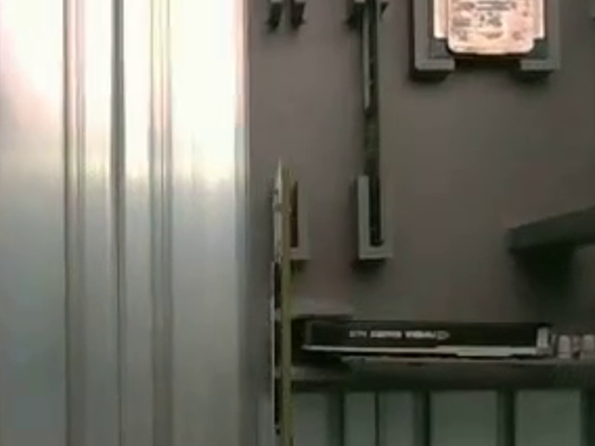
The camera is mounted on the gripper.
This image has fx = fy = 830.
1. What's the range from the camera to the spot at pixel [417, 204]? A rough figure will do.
38 centimeters
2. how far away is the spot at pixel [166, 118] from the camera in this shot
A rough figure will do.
38 centimeters
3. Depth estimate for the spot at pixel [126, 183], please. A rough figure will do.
38 centimeters
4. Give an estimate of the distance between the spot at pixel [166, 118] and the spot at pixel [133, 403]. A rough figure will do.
13 centimeters
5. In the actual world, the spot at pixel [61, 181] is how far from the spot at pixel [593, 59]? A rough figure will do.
25 centimeters
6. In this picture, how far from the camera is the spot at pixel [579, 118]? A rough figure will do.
39 centimeters
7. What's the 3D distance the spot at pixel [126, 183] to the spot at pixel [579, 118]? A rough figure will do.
21 centimeters
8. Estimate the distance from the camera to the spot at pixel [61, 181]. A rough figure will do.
38 centimeters
